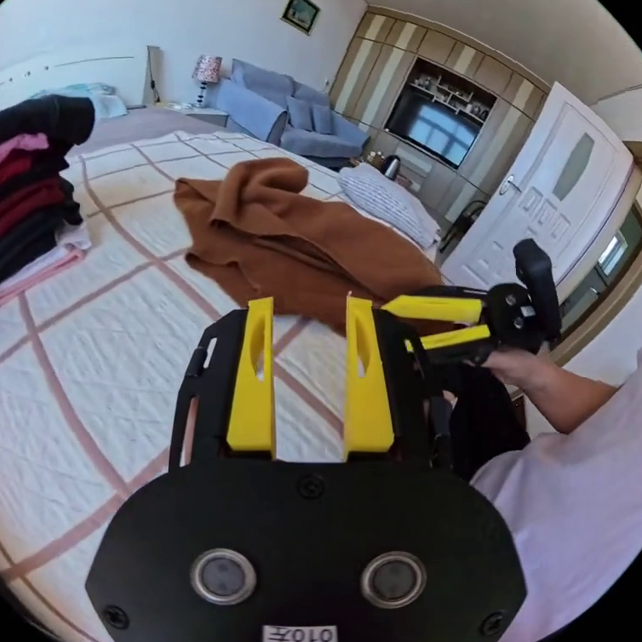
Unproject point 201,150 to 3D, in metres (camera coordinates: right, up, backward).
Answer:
(-0.427, 0.619, -0.662)

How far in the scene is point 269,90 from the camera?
1902mm

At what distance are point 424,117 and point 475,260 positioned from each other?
280.8 cm

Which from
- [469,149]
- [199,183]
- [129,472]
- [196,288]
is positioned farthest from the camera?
[469,149]

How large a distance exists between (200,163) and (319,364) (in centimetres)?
70.4

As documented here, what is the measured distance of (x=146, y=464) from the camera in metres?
0.156

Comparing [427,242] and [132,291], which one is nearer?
[132,291]

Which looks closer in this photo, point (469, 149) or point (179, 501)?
point (179, 501)

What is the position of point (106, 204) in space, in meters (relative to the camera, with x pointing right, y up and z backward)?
(-0.436, 0.233, -0.326)

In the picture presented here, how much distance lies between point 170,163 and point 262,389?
2.605ft

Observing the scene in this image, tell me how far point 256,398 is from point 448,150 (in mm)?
4532

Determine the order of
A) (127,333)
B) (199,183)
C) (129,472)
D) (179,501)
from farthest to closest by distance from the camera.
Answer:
1. (199,183)
2. (127,333)
3. (129,472)
4. (179,501)

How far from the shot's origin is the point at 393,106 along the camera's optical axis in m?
2.876

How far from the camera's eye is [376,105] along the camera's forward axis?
116.45 inches

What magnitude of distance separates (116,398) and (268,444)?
220mm

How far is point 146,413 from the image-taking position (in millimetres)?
184

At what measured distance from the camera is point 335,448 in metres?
0.252

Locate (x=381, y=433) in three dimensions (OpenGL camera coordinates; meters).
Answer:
(0.019, -0.034, -0.068)

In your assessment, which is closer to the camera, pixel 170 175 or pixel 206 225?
pixel 206 225

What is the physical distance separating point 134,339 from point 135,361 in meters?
0.029

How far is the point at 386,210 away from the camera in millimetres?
679

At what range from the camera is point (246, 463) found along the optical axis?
0.172ft

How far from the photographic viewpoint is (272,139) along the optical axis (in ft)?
5.810
